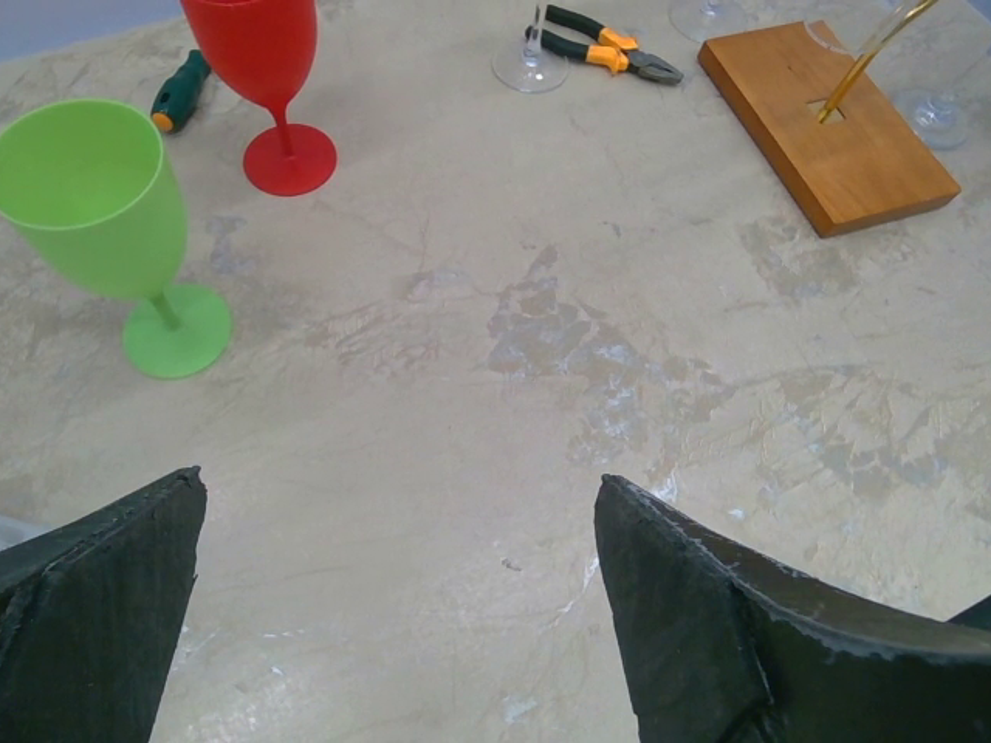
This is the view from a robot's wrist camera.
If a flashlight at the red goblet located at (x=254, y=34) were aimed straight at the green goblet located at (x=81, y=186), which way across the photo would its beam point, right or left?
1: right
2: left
2: left
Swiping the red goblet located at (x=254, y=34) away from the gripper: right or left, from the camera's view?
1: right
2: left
2: left
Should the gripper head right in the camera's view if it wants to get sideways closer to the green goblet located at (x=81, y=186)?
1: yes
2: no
2: no
